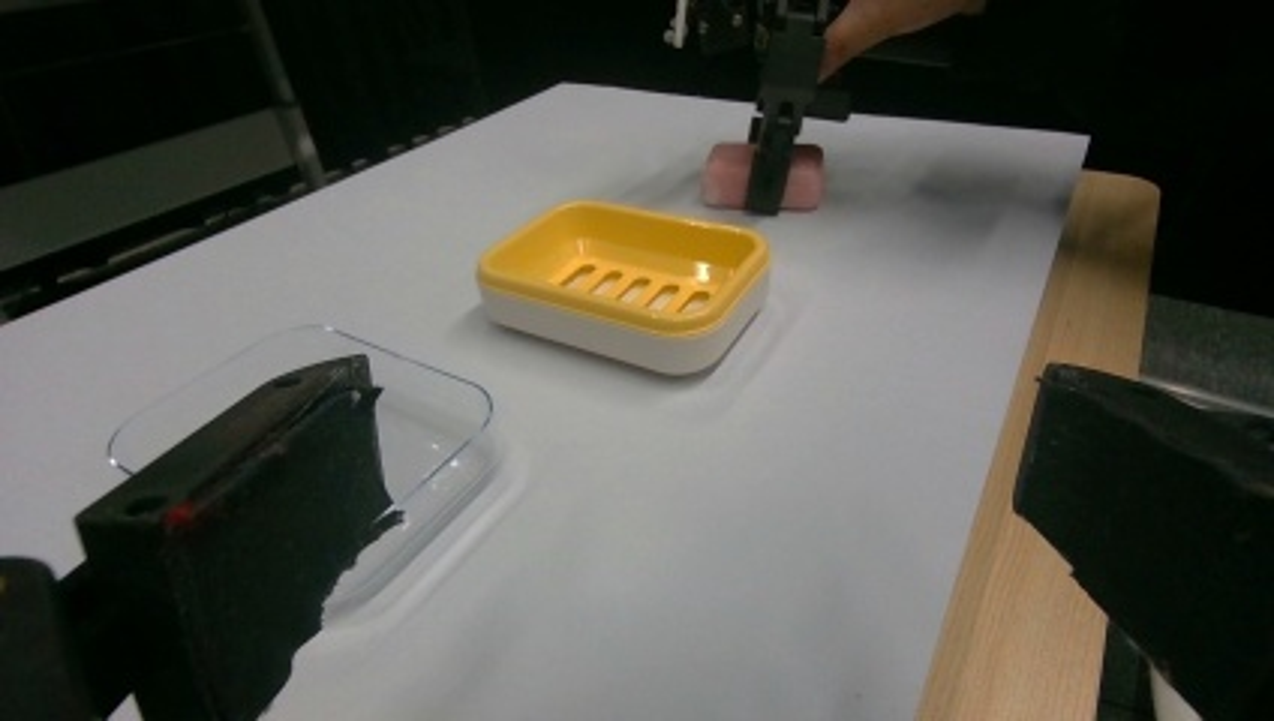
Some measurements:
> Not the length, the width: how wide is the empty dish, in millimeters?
About 138mm
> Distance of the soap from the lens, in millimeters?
About 412mm
